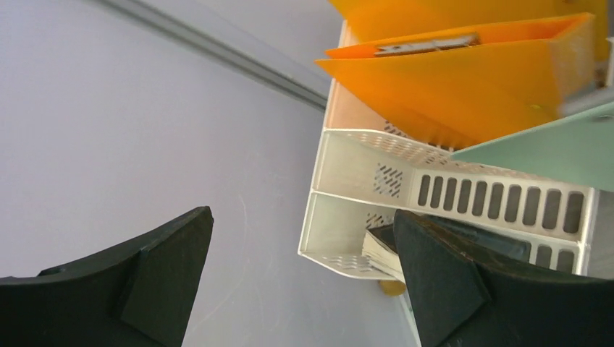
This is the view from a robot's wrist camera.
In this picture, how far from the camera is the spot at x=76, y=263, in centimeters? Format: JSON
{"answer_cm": 8.1}
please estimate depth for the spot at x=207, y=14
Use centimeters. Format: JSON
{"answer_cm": 51.1}
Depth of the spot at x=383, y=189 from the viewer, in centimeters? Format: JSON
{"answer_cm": 51.9}
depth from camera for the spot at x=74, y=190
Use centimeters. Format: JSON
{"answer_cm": 31.0}
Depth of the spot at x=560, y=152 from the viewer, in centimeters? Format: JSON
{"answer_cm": 16.3}
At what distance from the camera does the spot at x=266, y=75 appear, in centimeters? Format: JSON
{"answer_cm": 62.7}
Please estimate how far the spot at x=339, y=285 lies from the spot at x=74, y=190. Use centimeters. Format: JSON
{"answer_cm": 39.7}
